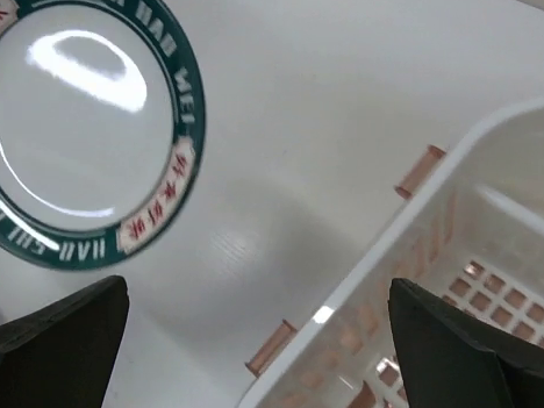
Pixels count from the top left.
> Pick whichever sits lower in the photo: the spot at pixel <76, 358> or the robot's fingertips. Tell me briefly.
The spot at pixel <76, 358> is lower in the photo.
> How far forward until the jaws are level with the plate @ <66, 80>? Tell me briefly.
About 177 mm along the axis.
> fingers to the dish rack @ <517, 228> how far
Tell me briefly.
293 mm, roughly.
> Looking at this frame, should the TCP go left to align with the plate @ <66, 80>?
yes
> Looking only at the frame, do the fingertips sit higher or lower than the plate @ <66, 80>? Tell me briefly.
In the frame, the fingertips appear lower than the plate @ <66, 80>.
